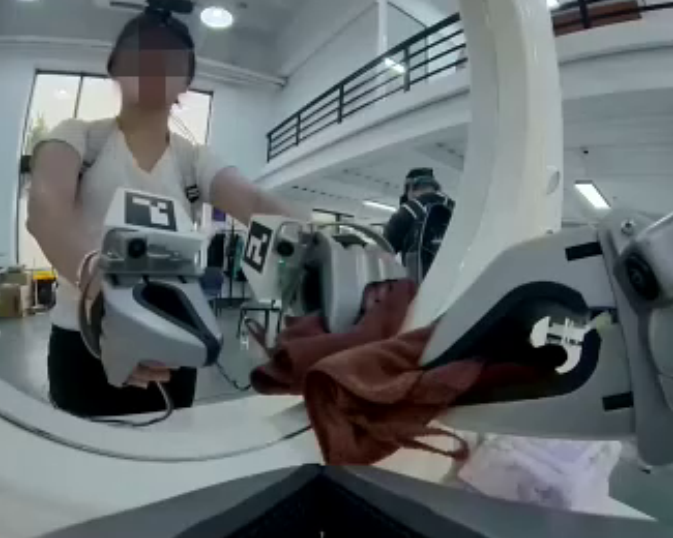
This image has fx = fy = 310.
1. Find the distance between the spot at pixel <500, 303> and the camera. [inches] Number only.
5.6
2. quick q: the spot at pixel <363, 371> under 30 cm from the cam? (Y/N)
Y
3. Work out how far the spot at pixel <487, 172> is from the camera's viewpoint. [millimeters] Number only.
262
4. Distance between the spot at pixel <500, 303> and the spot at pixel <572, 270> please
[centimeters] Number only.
3.6
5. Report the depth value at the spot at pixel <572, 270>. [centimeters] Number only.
11.9
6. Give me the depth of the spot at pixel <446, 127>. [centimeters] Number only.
282.7
